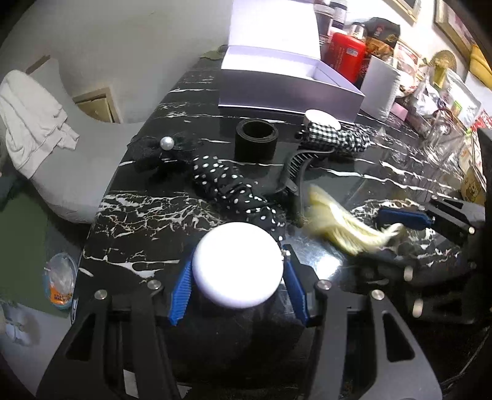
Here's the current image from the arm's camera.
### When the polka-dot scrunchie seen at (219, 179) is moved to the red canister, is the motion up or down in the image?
up

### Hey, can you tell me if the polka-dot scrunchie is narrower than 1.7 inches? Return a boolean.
true

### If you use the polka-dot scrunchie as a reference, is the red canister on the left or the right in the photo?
right

